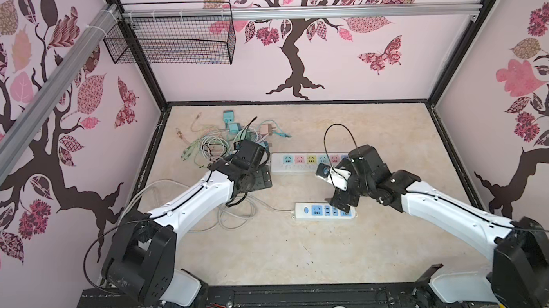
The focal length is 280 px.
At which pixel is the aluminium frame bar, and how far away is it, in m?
(46, 99), 0.634 m
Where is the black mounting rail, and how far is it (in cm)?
(365, 303), 76.6 cm
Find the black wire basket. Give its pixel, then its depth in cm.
(198, 33), 96.8 cm
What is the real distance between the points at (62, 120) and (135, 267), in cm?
49.0
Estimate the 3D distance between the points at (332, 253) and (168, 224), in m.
0.56
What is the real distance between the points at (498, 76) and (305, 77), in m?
0.67
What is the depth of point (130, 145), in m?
1.01
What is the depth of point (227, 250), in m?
0.85
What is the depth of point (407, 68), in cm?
118.2
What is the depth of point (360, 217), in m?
0.91
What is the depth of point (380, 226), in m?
0.89
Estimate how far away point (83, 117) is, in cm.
79.3
